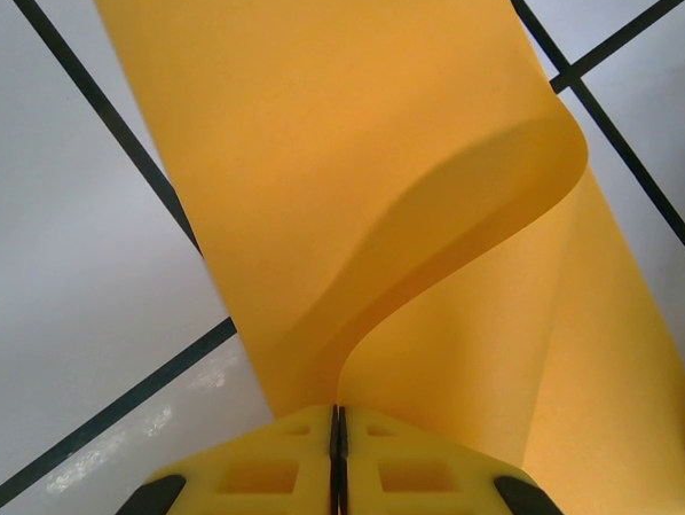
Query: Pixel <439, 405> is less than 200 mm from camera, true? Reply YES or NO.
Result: YES
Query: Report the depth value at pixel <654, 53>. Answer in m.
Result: It's roughly 0.121 m from the lens.
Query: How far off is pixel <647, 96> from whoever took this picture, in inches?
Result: Roughly 4.7 in.
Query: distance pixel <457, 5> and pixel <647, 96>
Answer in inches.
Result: The distance is about 2.2 in.
